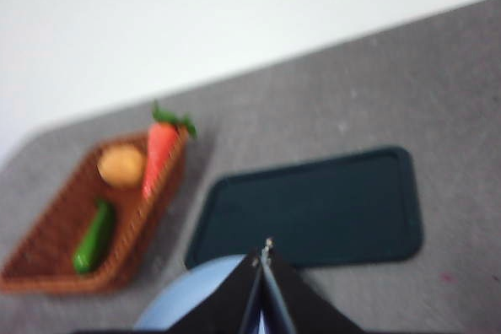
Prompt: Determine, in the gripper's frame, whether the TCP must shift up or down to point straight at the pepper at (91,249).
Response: down

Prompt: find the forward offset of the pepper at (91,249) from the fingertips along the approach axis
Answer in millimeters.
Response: approx. 313 mm

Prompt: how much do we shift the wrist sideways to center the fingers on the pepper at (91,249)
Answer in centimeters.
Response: left 21.9 cm

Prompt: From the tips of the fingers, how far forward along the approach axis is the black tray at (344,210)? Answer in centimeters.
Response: approx. 27.2 cm

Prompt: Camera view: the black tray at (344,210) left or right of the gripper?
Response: right

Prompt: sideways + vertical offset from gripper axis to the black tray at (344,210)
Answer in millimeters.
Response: right 93 mm / down 109 mm

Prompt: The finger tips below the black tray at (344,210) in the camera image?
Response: yes

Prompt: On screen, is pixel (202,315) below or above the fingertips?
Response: below

